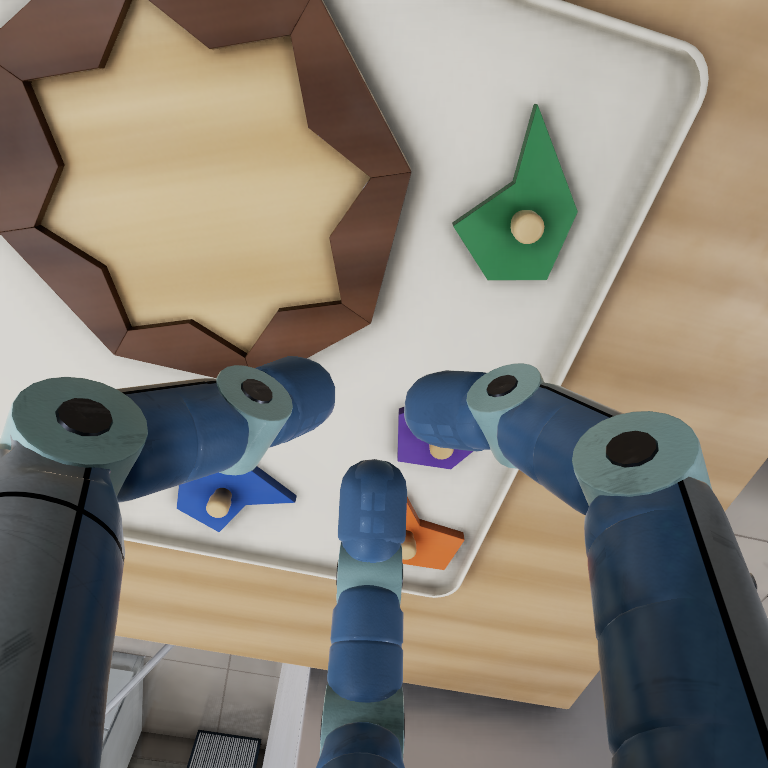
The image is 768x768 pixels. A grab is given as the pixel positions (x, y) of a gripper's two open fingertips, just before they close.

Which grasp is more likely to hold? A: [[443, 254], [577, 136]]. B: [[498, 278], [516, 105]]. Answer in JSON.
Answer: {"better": "A", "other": "slips"}

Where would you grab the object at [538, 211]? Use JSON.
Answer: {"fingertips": [[467, 282], [580, 156]]}

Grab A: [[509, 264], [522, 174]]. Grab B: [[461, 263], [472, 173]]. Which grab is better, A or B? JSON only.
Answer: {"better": "A", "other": "misses"}

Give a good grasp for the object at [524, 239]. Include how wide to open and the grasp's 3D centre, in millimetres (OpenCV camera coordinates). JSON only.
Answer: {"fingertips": [[493, 245], [555, 196]], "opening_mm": 37, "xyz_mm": [71, -82, 263]}

